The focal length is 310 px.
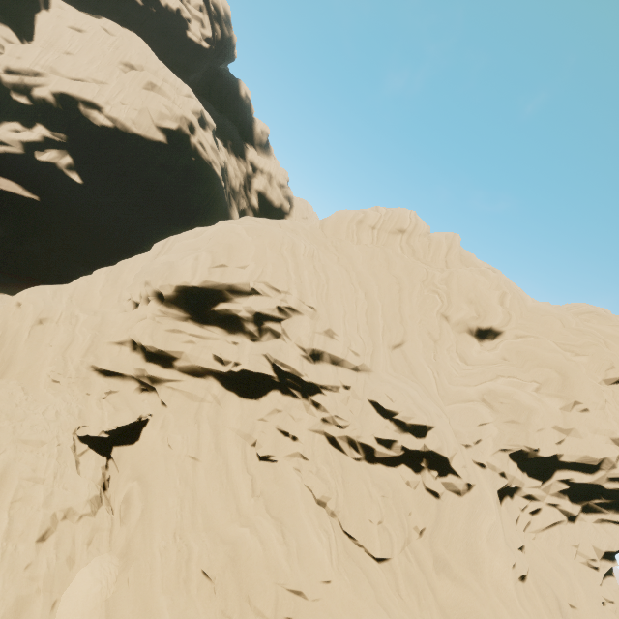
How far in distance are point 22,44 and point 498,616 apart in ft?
244

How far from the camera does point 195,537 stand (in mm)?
14852

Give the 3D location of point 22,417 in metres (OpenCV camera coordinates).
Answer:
(-14.94, 5.62, 16.12)

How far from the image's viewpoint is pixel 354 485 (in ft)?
59.0

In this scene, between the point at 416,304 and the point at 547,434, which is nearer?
the point at 547,434

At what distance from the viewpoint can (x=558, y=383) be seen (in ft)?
63.7

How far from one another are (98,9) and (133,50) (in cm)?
1153

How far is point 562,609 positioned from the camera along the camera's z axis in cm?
1559

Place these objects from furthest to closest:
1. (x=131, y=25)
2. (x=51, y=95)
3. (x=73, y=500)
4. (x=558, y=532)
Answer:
(x=131, y=25), (x=51, y=95), (x=558, y=532), (x=73, y=500)

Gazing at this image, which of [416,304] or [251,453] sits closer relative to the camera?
[251,453]

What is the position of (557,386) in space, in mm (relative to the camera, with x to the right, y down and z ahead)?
(15530, 4813, 19375)

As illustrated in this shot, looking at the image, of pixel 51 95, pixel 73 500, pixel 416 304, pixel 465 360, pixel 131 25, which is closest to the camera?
pixel 73 500

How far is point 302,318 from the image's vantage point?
20062mm

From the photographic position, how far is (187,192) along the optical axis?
191 feet

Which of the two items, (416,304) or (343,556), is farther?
(416,304)

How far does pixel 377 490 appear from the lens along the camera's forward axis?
18.0 m

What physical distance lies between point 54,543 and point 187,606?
6261 millimetres

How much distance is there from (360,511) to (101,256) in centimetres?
5393

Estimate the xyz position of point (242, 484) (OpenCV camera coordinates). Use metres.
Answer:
(-3.89, 10.11, 17.92)

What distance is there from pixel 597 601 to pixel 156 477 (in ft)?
80.8

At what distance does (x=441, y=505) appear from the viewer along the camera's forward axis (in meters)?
17.8

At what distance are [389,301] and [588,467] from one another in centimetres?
1563

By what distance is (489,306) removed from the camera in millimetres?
25297
